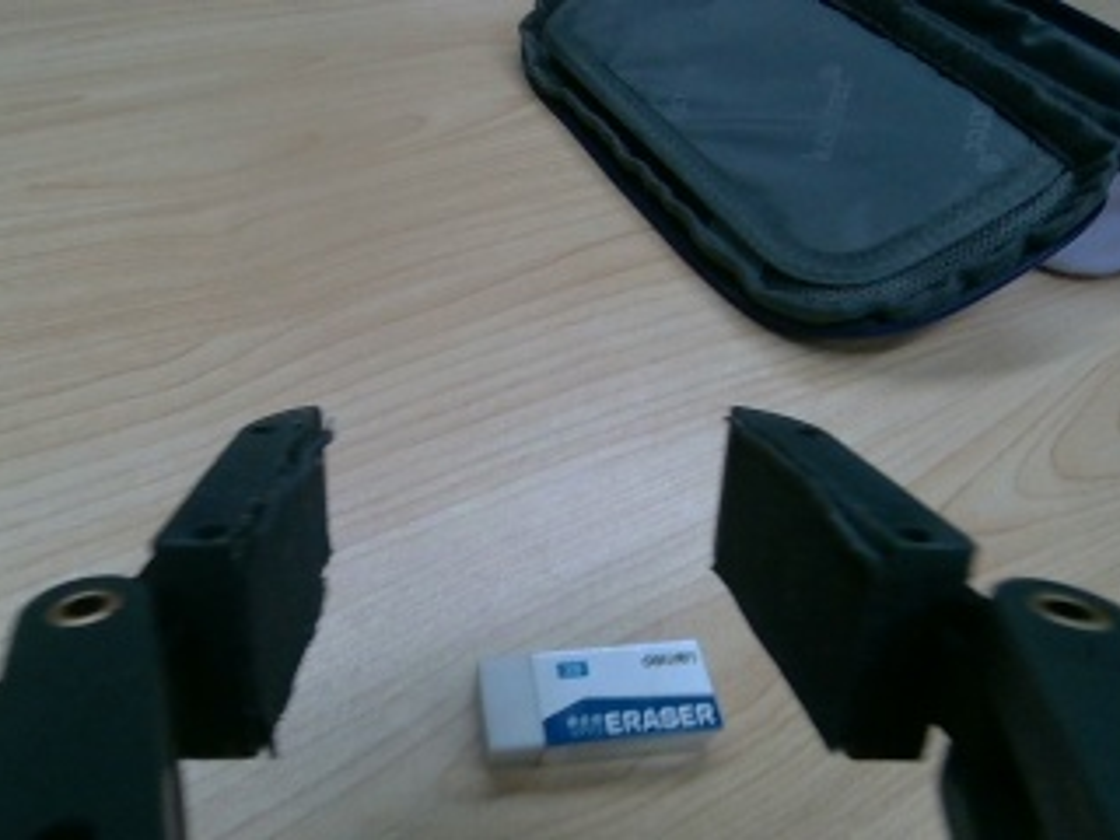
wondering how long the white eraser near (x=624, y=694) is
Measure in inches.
Probably 1.6 inches.
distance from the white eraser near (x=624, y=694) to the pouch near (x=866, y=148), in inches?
About 8.6 inches apart.
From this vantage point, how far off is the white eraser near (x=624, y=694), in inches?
That's 5.4 inches.
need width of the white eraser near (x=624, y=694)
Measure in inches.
I'd estimate 0.6 inches.
